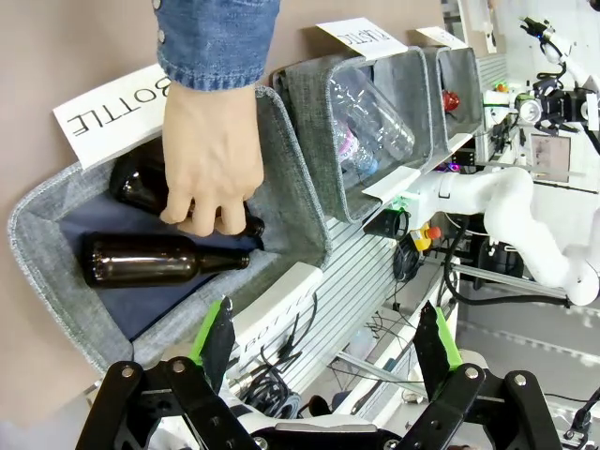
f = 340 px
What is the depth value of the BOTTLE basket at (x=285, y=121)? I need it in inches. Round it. About 13 inches from the camera.
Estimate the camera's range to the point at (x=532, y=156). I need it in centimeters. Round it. Looks like 219 centimeters.
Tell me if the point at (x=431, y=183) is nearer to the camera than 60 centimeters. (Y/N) N
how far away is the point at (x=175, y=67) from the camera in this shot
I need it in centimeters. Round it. Its depth is about 19 centimeters.
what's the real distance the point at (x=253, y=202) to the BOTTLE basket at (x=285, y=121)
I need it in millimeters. ~126 millimeters
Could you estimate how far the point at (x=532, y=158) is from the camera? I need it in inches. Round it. Somewhere near 87 inches.
